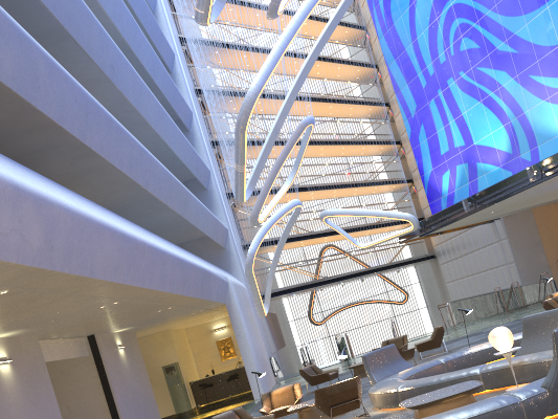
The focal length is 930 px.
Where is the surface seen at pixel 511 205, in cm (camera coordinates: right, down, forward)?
(949, -15, 3773)

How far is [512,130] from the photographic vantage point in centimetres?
3356

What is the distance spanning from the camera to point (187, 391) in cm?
3848

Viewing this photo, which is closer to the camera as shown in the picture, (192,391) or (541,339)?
(541,339)

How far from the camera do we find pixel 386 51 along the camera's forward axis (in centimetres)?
4191

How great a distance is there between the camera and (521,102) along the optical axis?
32585mm

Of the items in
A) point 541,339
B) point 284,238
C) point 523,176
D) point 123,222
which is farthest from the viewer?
point 284,238

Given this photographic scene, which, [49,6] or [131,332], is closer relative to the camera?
[49,6]

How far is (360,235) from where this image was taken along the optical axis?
184 ft

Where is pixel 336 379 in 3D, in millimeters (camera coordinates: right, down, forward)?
(1806, 5341, 28781)

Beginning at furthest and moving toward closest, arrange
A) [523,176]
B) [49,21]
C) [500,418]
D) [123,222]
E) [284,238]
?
[284,238]
[523,176]
[49,21]
[123,222]
[500,418]

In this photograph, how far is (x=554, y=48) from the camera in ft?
98.9

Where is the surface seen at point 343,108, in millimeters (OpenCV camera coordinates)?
(4007, -6133, 57788)

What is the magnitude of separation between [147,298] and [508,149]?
60.7 feet

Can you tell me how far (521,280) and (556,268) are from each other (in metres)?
1.97

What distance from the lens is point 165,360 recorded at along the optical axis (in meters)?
38.7

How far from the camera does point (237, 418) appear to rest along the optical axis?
17426 mm

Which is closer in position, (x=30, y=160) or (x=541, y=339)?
(x=541, y=339)

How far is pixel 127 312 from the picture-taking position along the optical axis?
73.5ft

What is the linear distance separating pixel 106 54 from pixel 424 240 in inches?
1604

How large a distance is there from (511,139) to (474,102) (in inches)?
102

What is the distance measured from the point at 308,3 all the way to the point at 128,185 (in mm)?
6689

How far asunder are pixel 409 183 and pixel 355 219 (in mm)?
8616
